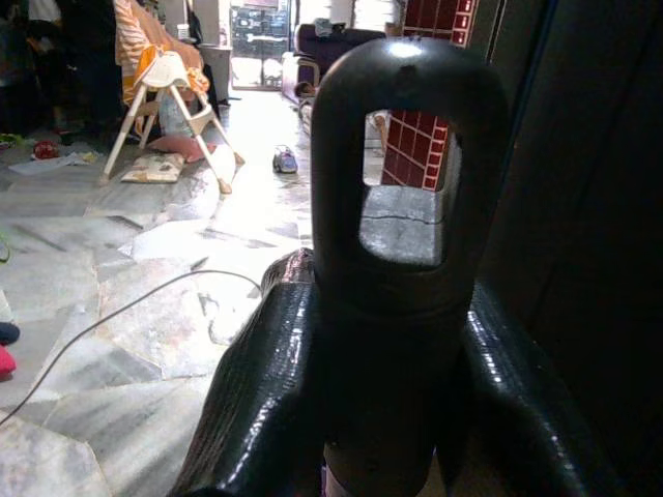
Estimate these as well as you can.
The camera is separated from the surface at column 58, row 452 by 0.909m.
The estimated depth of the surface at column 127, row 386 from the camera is 1.070m.
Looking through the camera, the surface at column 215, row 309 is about 1.362m away.
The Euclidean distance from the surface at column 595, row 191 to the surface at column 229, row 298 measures 1.096m.
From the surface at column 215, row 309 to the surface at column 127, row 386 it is 0.360m.
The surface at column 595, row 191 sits 0.651m from the camera.
